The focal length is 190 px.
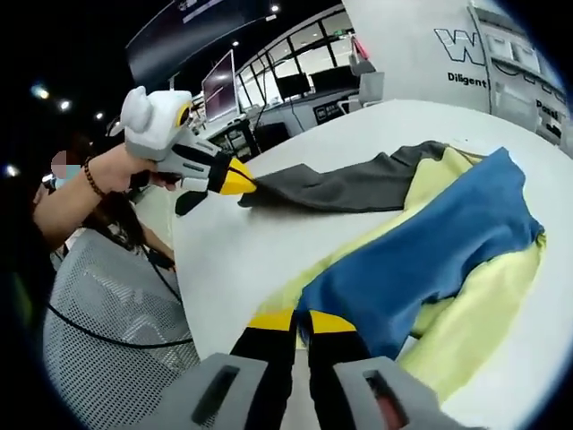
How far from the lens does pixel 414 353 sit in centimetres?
8.1

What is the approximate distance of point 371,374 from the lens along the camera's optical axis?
47 millimetres

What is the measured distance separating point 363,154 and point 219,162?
0.254m

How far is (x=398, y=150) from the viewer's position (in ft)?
0.940

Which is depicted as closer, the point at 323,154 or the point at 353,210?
the point at 353,210

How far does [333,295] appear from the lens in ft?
0.398

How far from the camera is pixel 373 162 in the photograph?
0.930ft

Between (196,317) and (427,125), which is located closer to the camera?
(196,317)

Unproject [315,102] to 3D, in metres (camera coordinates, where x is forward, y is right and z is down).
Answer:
(1.803, 0.204, -1.372)

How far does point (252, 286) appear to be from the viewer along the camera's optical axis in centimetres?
18.2

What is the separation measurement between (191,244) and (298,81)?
301.8cm

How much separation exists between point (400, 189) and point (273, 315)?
0.693ft

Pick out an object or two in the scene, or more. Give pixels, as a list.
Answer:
- mesh chair (108, 322)

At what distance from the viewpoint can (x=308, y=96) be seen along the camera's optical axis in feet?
7.478

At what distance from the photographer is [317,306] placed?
12.1 cm

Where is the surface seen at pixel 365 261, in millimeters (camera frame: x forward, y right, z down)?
(130, 50, 27)

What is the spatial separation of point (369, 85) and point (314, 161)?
6.628ft

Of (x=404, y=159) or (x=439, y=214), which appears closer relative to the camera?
(x=439, y=214)
